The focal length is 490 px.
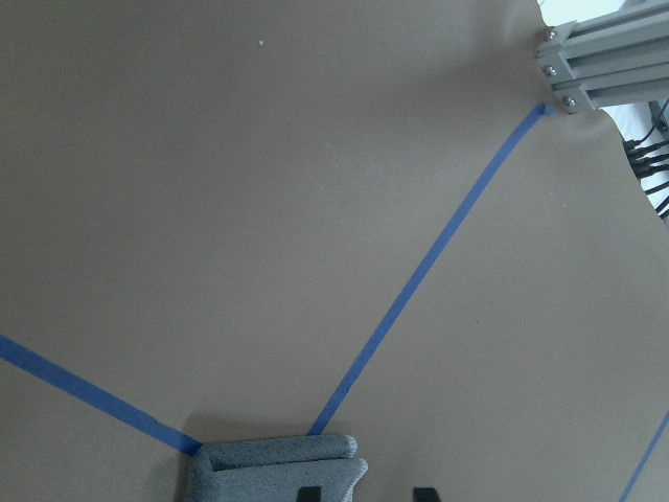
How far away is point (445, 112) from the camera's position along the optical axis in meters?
0.35

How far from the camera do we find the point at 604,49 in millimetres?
339

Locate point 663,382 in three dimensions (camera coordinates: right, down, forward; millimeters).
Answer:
(360, 142, 529)

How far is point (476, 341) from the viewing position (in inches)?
15.72

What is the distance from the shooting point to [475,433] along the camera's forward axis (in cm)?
41.4

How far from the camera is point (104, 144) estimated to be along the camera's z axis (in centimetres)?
25.7

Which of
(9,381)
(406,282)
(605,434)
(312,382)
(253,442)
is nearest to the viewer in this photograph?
(9,381)

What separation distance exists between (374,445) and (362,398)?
0.135ft

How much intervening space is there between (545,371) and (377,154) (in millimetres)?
263

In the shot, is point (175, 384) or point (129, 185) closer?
point (129, 185)

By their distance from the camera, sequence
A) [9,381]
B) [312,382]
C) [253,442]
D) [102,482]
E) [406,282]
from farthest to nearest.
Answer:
[406,282]
[312,382]
[253,442]
[102,482]
[9,381]

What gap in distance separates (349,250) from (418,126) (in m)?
0.10

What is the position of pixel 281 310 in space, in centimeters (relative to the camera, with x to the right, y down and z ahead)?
(-3.5, 3.7, 31.7)

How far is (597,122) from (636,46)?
106mm

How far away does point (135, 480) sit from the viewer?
0.29 metres

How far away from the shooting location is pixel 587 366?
0.47 meters

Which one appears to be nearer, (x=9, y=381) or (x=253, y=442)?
(x=9, y=381)

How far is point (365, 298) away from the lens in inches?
13.58

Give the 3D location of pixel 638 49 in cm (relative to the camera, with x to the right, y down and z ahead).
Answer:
(20.3, -13.6, 32.3)

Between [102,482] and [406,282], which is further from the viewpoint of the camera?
[406,282]

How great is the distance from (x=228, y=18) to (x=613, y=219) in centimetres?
37.9

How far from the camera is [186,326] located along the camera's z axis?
0.29m

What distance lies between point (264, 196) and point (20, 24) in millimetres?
149
